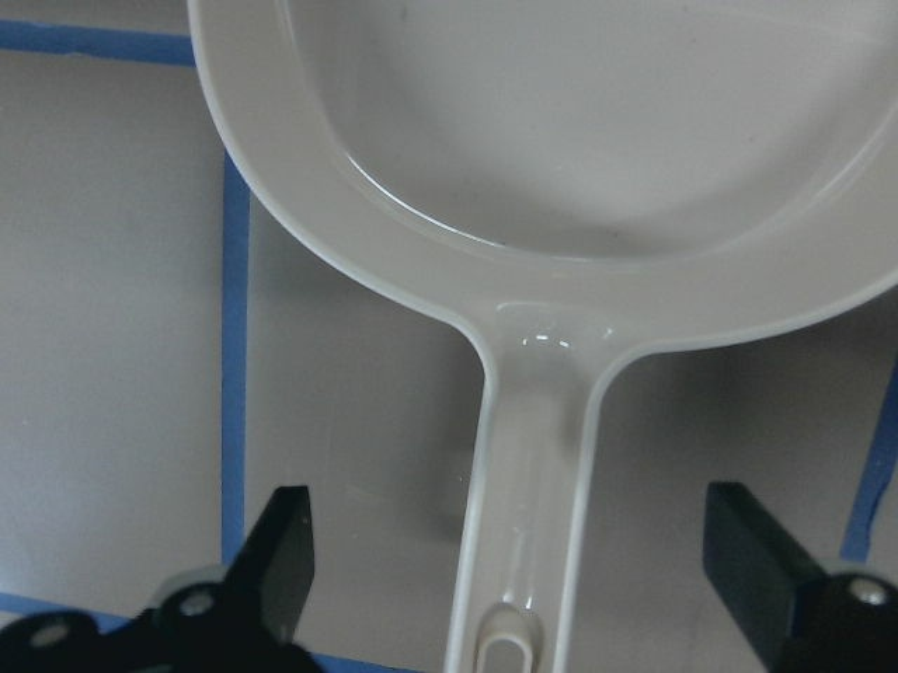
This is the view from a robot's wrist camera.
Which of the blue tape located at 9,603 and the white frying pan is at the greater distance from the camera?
the blue tape
